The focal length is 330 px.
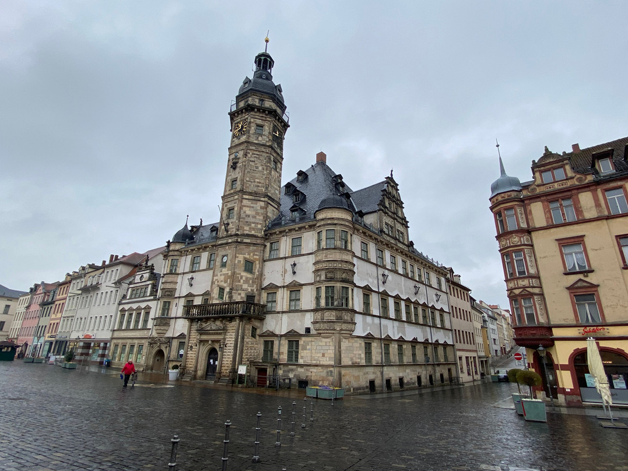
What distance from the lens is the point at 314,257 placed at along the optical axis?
28.0m

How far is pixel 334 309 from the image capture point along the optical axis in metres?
25.4

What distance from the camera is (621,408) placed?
17905mm

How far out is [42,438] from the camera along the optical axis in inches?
352

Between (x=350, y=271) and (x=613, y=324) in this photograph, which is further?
(x=350, y=271)

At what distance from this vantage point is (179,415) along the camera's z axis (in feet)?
43.3

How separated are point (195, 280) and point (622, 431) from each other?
111ft

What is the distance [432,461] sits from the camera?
8.31 metres

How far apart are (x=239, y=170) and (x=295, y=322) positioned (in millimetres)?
16614

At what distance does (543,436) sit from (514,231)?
15023mm

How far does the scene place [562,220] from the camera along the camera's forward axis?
22.0 metres

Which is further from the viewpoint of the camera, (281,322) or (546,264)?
(281,322)

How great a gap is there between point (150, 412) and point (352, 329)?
15.5 meters

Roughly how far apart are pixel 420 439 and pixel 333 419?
4229 millimetres

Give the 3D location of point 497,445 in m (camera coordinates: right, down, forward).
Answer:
(5.61, 6.41, 10.18)

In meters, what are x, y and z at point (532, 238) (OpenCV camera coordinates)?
(14.93, 0.19, 22.77)

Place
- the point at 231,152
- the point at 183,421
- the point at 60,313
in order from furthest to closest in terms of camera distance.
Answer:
the point at 60,313 > the point at 231,152 > the point at 183,421

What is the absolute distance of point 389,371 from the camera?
1149 inches

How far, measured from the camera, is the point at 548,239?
72.5ft

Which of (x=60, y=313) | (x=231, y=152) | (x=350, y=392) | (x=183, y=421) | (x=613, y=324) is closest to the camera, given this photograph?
(x=183, y=421)

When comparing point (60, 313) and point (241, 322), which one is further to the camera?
point (60, 313)

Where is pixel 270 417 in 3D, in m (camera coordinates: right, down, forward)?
(-1.76, 7.42, 13.61)

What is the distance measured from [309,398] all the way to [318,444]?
12162mm
